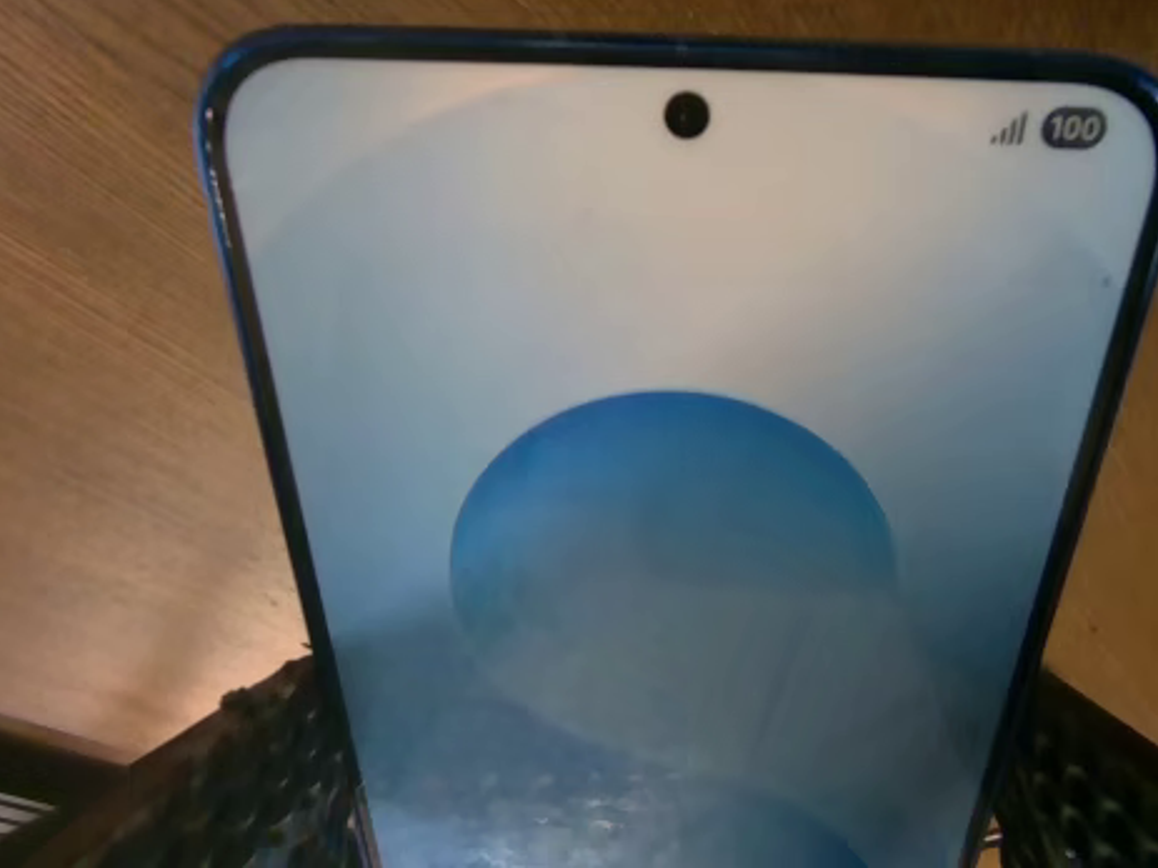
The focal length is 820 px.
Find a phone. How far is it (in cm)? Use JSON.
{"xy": [691, 296], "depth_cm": 6.6}
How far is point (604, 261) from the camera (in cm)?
6.5
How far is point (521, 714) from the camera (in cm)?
8.6
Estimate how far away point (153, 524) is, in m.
0.25
